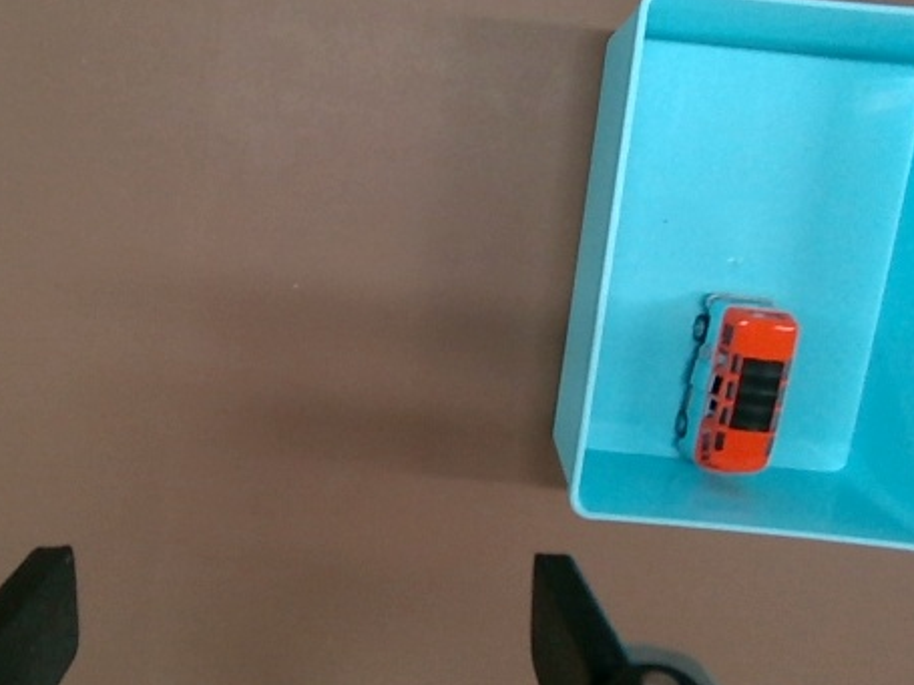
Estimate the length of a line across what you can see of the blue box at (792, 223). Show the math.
True span: about 31.8 cm
Opposite edges: (762, 532), (815, 0)
Span in the image = sqrt((815 - 762)^2 + (532 - 0)^2) = 535 px
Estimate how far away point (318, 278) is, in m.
0.568
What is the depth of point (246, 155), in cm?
55.6
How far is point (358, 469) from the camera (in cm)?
58.9
